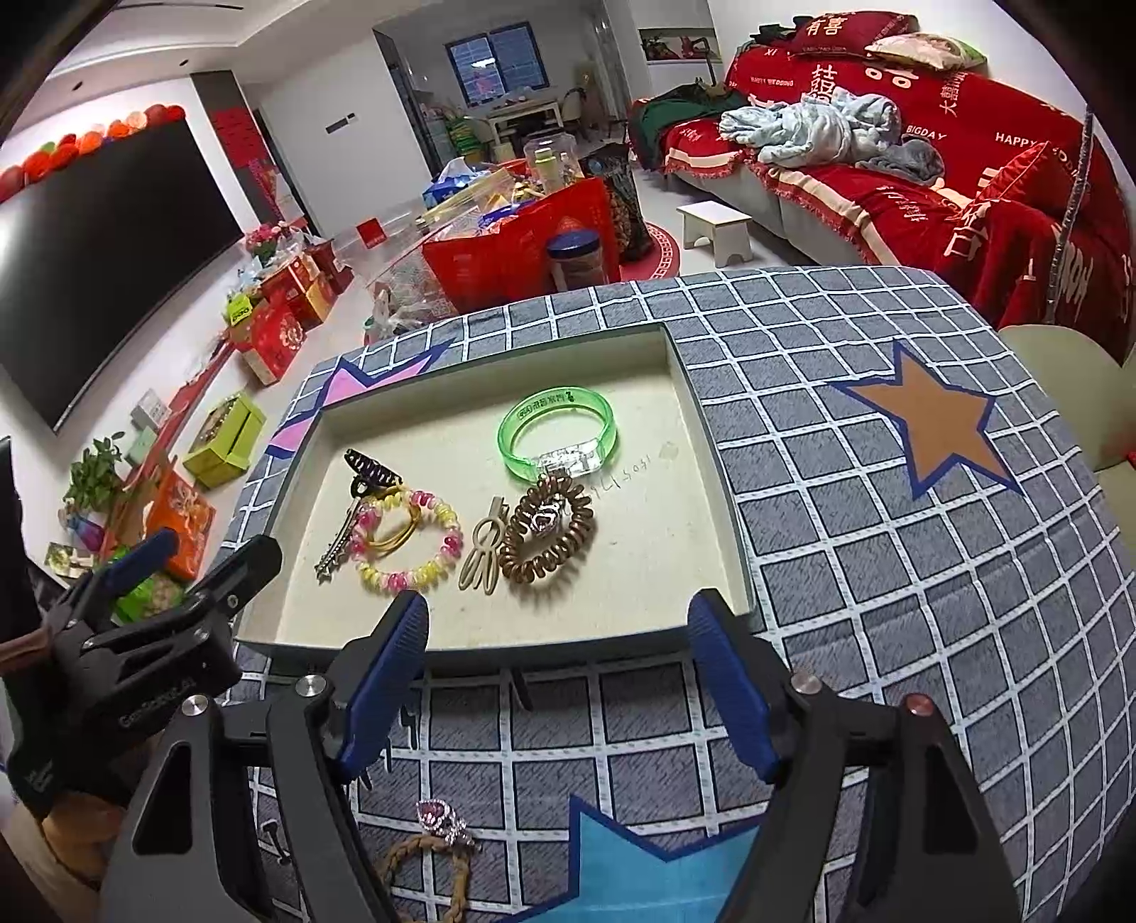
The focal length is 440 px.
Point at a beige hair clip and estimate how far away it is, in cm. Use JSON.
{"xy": [483, 558], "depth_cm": 23.5}
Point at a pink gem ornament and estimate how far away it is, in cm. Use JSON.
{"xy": [439, 816], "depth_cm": 15.1}
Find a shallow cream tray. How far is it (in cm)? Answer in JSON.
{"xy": [710, 455], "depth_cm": 21.4}
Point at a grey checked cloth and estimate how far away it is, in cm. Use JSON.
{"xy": [889, 541], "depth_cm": 18.1}
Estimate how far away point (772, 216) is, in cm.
120.0
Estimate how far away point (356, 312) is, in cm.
210.0
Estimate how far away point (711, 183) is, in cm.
154.0
